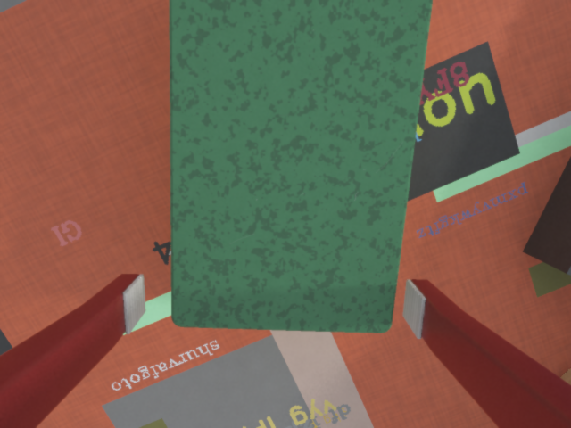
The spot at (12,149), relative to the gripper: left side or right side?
left

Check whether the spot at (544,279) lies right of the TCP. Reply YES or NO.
YES

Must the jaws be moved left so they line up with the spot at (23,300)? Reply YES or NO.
YES

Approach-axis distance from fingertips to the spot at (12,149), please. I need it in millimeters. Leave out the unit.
26

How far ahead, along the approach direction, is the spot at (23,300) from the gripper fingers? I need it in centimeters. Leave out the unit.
2.5

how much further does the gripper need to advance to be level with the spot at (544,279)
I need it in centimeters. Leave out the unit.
3.1

